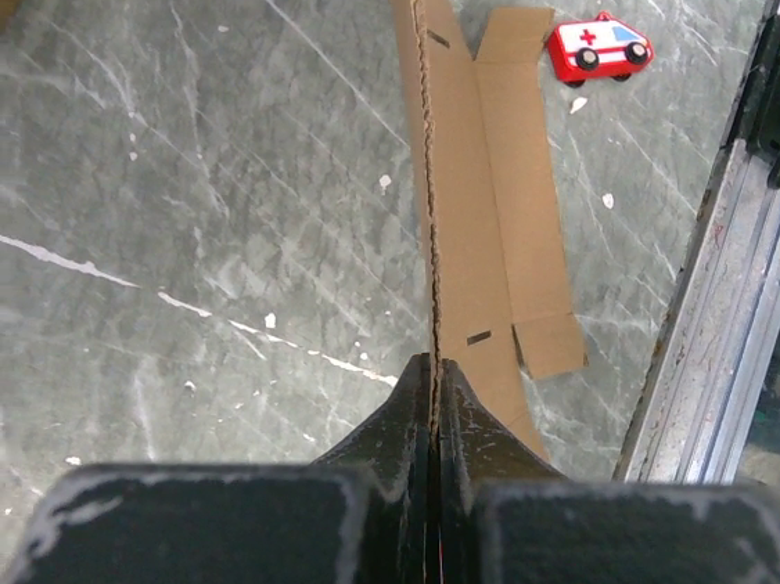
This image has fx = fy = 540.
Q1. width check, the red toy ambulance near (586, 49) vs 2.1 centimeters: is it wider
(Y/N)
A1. Y

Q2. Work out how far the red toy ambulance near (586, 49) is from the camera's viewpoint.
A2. approx. 35.9 centimeters

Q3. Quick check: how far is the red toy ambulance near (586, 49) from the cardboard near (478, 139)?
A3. approx. 9.6 centimeters

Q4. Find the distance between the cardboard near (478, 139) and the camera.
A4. approx. 35.2 centimeters

